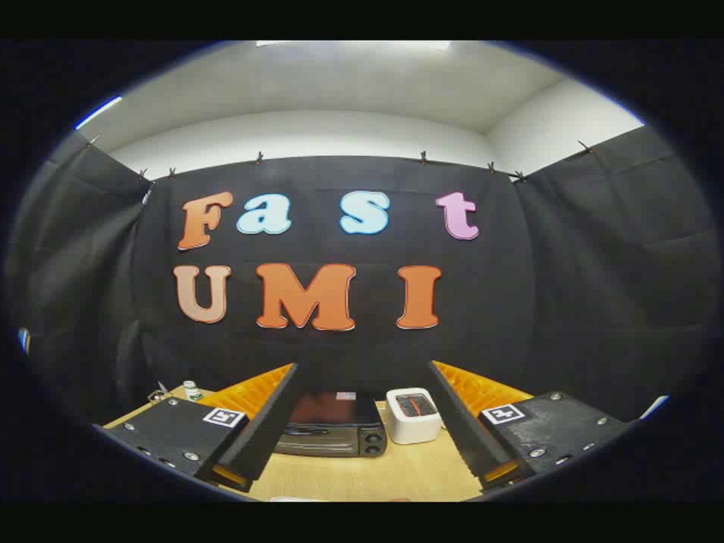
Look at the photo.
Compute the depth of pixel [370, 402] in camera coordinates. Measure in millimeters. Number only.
593

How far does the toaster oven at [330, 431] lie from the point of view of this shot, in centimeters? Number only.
43.4

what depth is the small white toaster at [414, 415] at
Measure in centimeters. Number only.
51.0

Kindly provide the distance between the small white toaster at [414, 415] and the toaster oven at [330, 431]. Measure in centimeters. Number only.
21.7

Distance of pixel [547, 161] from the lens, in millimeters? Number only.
1114

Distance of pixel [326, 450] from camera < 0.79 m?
Yes

